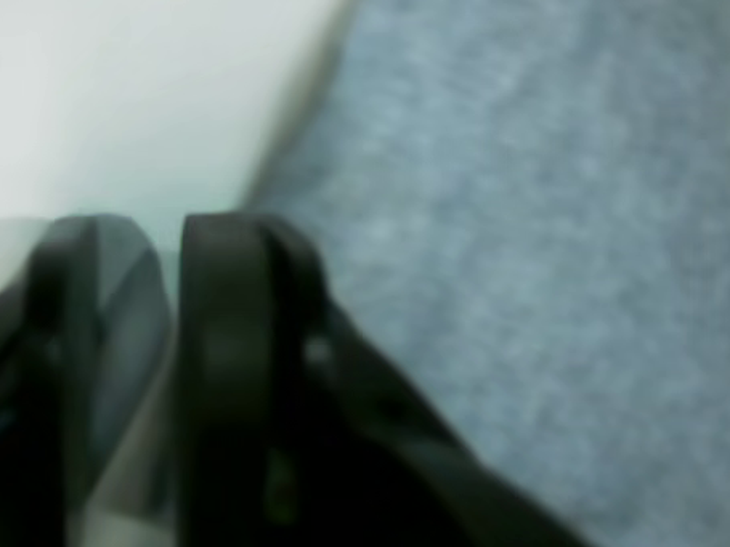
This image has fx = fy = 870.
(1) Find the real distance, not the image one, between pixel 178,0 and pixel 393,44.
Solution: 3.8 cm
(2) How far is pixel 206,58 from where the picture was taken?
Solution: 12.9 cm
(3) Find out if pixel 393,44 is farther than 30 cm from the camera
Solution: no
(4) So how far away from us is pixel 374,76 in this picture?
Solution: 14.6 cm
